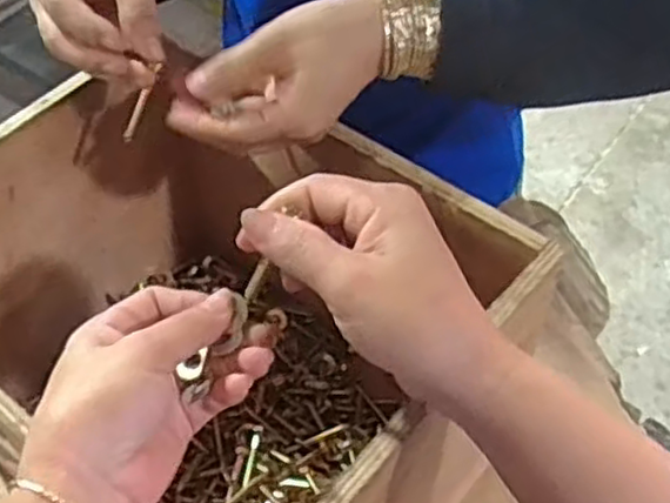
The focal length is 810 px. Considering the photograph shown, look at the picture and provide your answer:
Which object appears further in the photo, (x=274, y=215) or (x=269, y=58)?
(x=269, y=58)

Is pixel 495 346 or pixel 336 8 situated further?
pixel 336 8

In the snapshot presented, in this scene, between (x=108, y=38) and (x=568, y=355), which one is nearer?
(x=108, y=38)

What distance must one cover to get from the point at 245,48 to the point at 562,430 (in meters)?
0.269

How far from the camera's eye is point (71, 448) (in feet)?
0.992

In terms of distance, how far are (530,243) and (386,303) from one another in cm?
15.6

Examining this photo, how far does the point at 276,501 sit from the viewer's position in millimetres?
518

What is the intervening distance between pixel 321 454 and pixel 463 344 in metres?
0.280

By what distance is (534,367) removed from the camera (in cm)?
32.2

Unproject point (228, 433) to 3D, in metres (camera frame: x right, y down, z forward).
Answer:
(-0.075, 0.128, 0.564)

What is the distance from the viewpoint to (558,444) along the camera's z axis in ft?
1.034

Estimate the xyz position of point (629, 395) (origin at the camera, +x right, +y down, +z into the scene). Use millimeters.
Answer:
(571, 281, 1572)

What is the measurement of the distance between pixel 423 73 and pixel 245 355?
0.218 m

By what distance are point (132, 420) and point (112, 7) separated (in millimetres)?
284

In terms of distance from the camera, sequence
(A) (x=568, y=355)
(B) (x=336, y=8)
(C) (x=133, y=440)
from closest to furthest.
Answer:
(C) (x=133, y=440), (B) (x=336, y=8), (A) (x=568, y=355)

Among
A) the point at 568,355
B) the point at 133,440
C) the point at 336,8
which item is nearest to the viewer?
the point at 133,440

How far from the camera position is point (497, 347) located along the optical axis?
32.1 centimetres

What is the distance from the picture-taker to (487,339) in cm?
32.1

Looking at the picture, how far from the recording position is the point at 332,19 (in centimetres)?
44.3

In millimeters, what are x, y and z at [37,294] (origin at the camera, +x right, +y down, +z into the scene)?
(-219, 32, 594)

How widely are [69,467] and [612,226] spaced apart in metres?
1.690

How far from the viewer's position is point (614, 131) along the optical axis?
80.69 inches

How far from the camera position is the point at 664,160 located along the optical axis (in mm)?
2003
